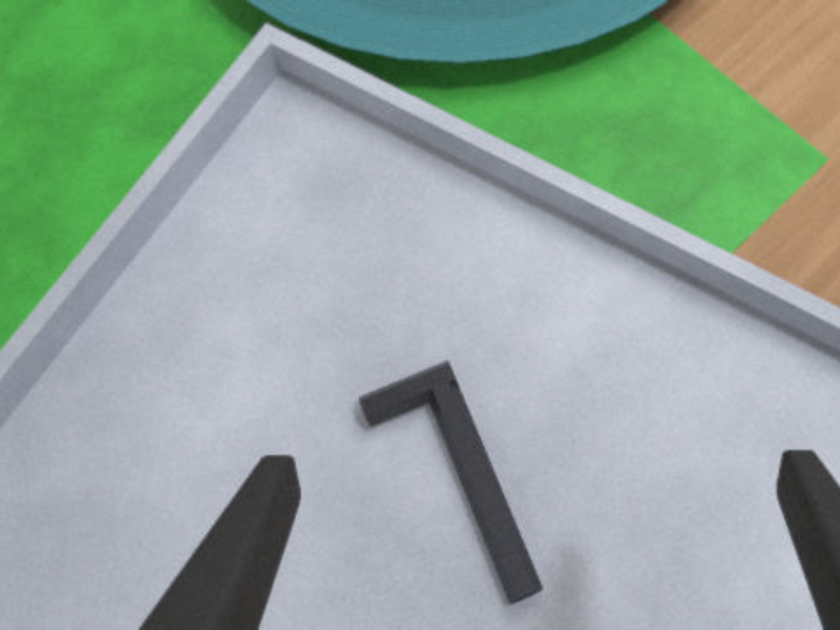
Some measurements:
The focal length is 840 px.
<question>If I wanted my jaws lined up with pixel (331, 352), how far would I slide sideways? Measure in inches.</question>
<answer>Should be 2.4 inches to the left.</answer>
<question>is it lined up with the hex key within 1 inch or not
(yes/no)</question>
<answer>no</answer>
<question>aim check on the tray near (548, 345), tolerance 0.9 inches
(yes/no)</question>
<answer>no</answer>
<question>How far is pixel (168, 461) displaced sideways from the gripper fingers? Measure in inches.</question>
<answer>4.1 inches to the left to line up with pixel (168, 461).</answer>
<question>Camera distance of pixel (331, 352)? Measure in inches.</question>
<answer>9.8 inches, roughly.</answer>
